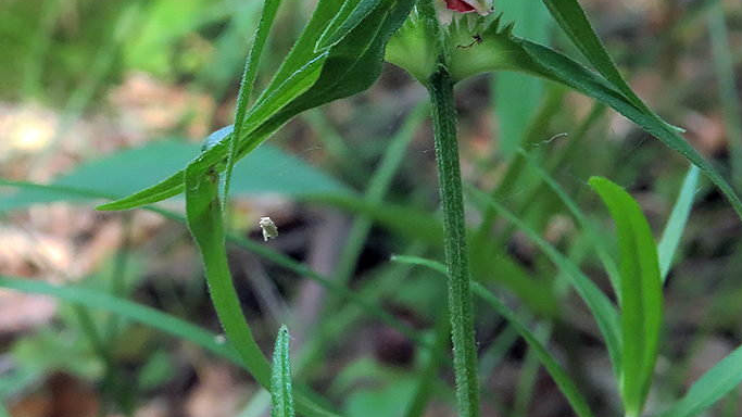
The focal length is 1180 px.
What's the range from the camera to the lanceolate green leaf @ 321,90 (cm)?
The camera is 10.2 cm from the lanceolate green leaf @ 321,90.
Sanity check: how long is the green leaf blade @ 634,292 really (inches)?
It measures roughly 0.9 in.
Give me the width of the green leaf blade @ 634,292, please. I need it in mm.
About 4 mm, judging by the image.
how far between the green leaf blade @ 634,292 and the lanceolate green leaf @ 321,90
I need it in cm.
Best guess: 4.3 cm.
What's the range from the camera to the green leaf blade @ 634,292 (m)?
0.123 m, roughly.
